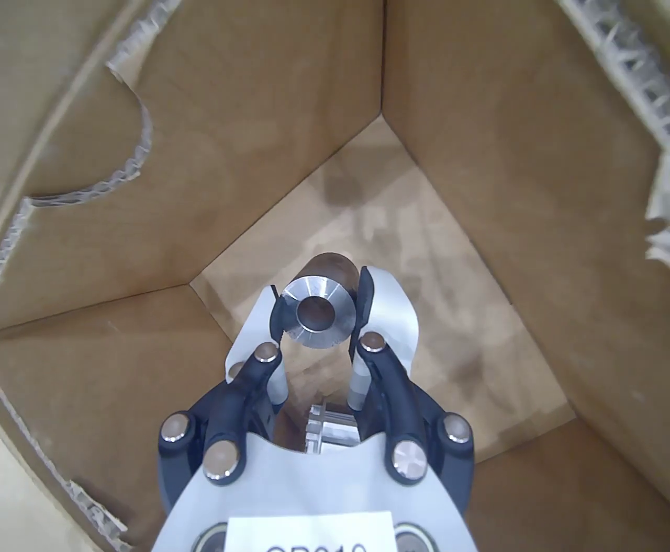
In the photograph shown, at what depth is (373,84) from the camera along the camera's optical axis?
0.14 metres

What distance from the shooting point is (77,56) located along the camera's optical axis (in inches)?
2.05

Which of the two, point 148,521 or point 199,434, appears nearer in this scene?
point 199,434

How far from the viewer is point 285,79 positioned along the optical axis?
0.10 m

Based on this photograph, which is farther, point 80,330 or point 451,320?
point 451,320

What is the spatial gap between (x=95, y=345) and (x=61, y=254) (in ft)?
0.23

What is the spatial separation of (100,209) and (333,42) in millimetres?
112

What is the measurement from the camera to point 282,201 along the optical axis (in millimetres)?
210

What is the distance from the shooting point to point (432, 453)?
0.223 feet

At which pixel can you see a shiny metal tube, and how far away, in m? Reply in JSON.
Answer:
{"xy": [305, 334], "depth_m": 0.118}

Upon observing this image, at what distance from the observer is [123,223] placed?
0.11 meters

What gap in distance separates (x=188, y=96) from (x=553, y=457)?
12.38 inches

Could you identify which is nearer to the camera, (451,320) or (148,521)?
(148,521)

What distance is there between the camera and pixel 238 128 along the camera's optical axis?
0.346ft

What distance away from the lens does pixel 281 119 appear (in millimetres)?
118

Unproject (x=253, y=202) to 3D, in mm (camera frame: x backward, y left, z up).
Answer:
(-178, 54, 51)

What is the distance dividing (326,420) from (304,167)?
7.72 inches

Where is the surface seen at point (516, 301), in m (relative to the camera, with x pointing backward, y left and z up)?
(-0.175, -0.132, -0.019)
